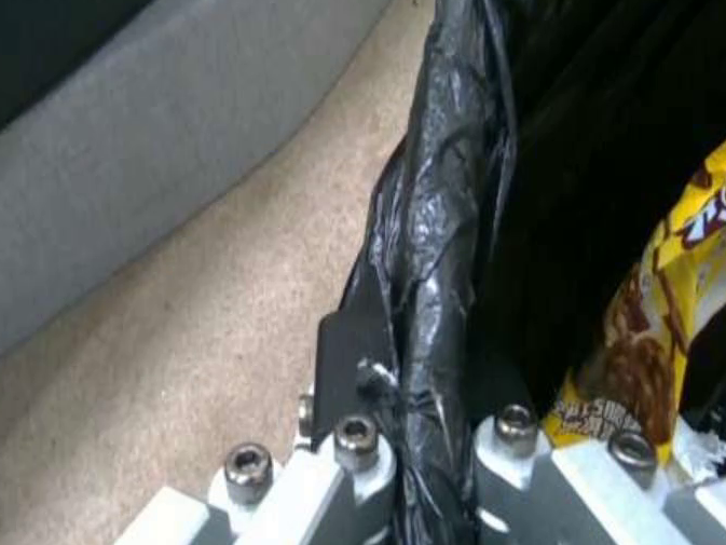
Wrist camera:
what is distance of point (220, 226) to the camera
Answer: 564 millimetres.
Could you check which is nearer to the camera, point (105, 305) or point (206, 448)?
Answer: Point (206, 448).
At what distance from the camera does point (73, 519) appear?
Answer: 418 millimetres.
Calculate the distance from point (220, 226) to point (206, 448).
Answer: 197 millimetres.
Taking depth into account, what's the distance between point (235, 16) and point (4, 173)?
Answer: 222 millimetres.
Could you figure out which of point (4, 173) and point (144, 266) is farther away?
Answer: Point (144, 266).
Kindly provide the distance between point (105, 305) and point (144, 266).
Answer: 50 millimetres.
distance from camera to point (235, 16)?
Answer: 487 millimetres.
